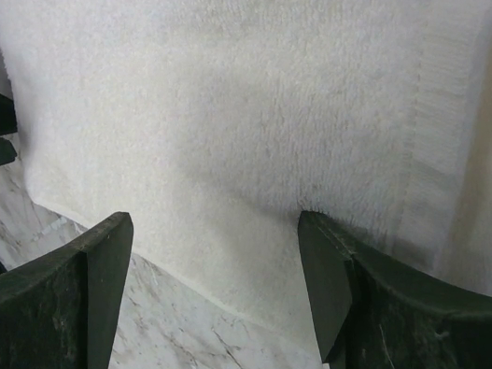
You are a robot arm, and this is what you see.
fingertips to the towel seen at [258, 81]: 5 cm
